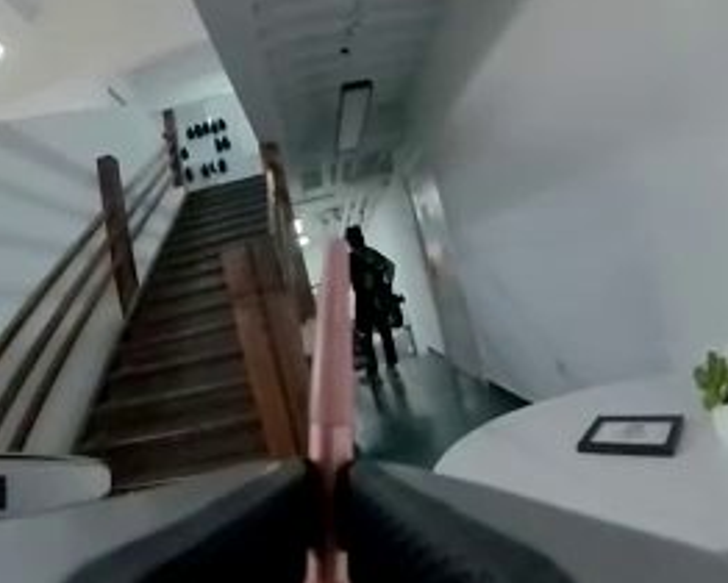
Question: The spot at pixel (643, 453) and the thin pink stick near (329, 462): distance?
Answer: 66.7 cm

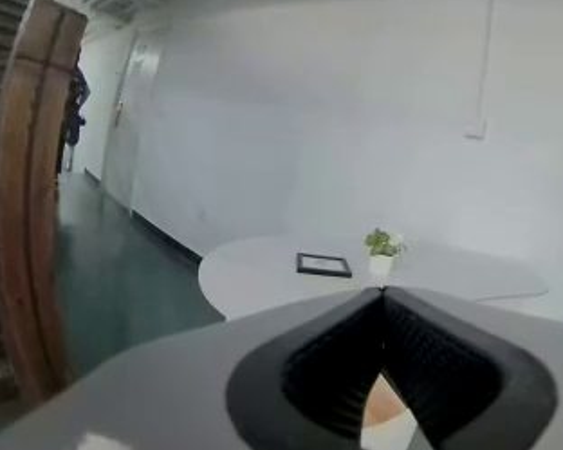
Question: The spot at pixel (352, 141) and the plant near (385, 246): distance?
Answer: 83.8 cm

